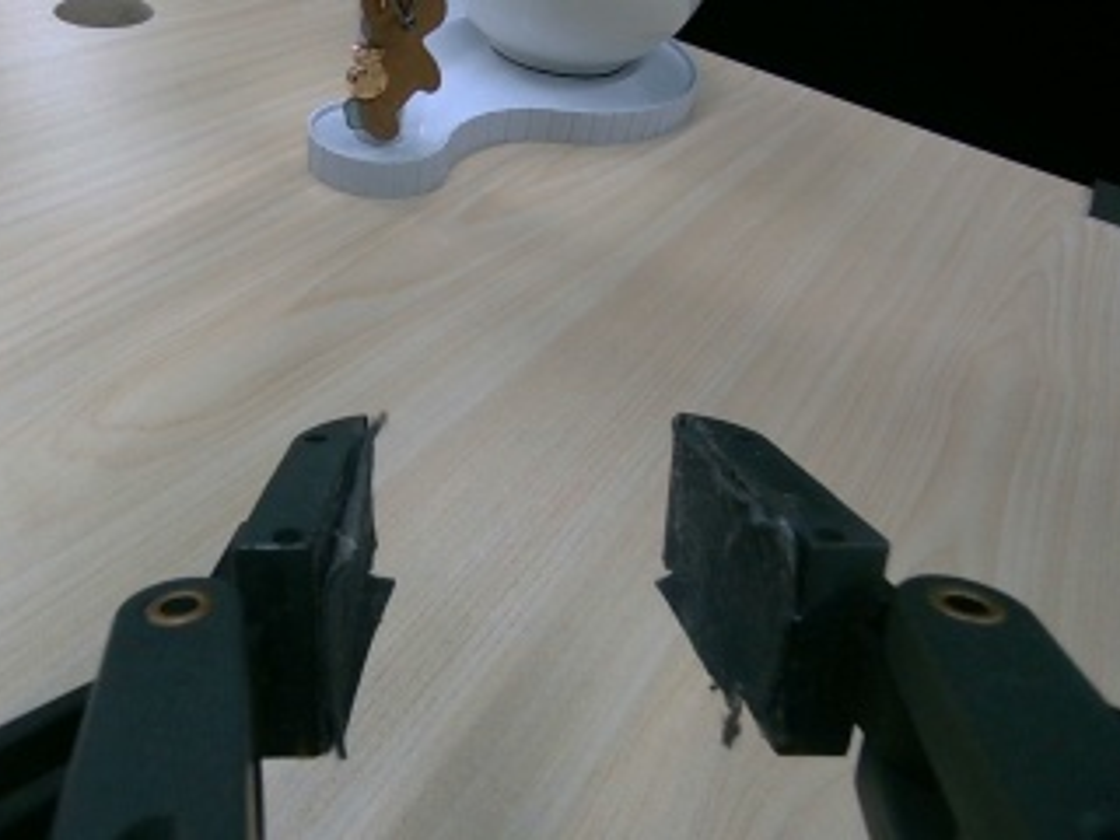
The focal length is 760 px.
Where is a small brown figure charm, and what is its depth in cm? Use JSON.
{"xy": [397, 68], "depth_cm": 28.5}
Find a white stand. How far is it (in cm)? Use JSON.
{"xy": [502, 103], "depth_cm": 34.3}
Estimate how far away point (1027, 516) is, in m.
0.221
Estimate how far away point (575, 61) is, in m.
0.363
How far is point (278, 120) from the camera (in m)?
0.335
